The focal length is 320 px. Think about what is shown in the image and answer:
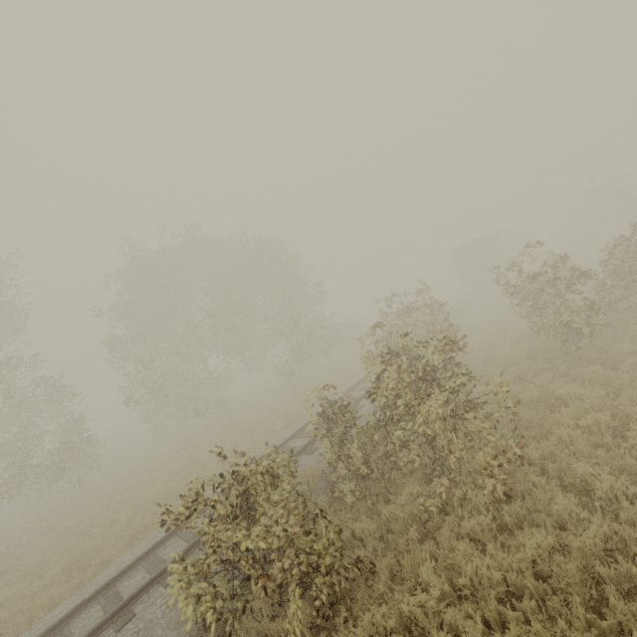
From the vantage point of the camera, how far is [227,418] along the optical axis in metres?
22.3

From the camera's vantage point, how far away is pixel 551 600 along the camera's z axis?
4559 mm

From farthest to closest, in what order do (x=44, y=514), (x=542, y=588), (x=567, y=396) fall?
(x=44, y=514) → (x=567, y=396) → (x=542, y=588)

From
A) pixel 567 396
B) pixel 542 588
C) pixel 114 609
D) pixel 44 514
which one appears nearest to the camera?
pixel 542 588

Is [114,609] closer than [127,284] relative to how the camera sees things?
Yes

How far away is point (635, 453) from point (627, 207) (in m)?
35.0

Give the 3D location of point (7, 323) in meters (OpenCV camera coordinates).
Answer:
(-18.77, 0.33, 19.22)

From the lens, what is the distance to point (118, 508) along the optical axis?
48.3 ft

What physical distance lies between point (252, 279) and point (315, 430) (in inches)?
659

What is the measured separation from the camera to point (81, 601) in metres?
7.78

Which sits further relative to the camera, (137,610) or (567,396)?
(567,396)

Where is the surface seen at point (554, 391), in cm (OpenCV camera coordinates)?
(686, 212, 924)

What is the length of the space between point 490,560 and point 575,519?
1.84m

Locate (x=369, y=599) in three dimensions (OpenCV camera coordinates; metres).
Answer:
(0.89, 4.86, 5.50)

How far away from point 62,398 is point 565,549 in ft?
80.2

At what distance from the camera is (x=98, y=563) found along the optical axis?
1044 cm

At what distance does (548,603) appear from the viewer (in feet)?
15.0

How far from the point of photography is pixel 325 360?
101 feet

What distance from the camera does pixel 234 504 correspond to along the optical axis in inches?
223

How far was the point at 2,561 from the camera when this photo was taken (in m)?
14.2

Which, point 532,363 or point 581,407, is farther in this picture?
point 532,363
